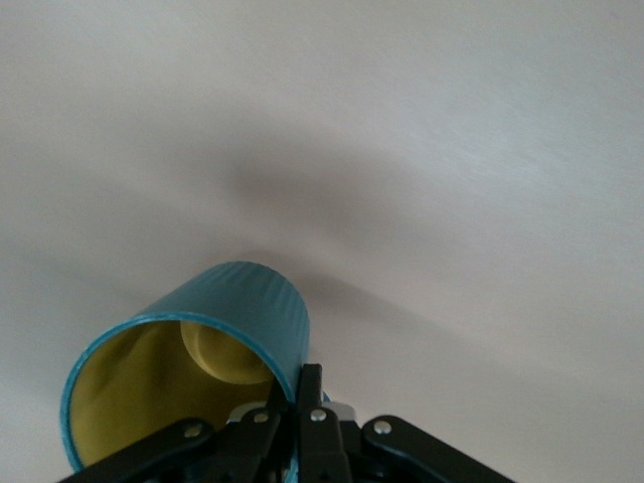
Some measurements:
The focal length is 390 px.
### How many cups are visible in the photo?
One cup

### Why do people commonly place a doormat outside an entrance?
A doormat allows people to wipe dirt and moisture from their shoes before entering.

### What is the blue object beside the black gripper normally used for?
Holding drinks

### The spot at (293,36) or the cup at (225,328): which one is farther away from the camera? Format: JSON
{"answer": "spot at (293,36)"}

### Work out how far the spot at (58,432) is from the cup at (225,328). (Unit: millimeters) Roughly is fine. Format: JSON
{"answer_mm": 310}

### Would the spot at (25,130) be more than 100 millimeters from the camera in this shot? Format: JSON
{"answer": true}

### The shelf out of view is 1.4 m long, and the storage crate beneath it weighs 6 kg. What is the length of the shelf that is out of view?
1.4 m

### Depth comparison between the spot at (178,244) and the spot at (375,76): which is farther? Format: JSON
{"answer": "spot at (178,244)"}

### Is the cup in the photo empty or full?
The cup appears to be empty.

